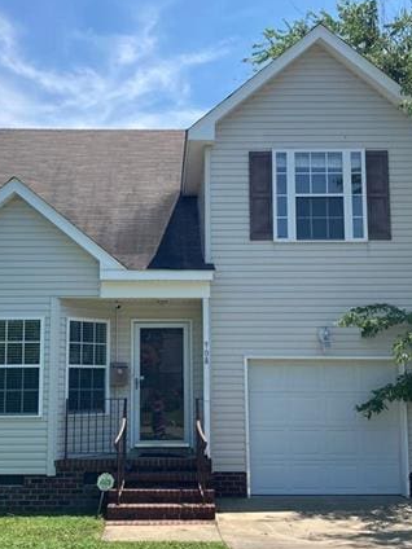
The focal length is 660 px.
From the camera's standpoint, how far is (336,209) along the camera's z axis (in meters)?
11.1

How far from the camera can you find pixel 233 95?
11.0m

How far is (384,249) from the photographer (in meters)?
11.0

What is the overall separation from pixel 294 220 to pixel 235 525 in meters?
4.93

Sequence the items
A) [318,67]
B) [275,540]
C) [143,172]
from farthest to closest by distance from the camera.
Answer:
[143,172] → [318,67] → [275,540]

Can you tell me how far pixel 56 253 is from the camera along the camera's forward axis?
33.3ft

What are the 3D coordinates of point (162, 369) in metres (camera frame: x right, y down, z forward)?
(-0.75, 1.63, 11.19)

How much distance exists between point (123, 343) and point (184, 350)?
3.45 ft

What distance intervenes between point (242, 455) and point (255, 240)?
3485 mm

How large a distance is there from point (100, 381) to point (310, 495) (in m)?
3.85

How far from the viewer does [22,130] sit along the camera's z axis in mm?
14498

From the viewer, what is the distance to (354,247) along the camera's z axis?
11.0 m

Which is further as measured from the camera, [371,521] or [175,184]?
[175,184]

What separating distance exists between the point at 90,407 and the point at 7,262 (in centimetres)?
269

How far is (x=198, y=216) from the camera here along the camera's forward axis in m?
12.4

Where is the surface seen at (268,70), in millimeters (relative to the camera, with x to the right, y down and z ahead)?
(1034, -3402, 11134)

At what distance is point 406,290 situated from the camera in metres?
11.0

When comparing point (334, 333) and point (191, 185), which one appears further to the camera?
point (191, 185)

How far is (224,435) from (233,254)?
294 cm

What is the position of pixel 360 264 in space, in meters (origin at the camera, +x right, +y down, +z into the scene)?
(2.52, -0.16, 11.00)

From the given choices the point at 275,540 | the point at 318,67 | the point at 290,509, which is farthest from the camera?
the point at 318,67

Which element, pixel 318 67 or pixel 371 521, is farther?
pixel 318 67

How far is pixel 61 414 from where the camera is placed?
9.99 meters
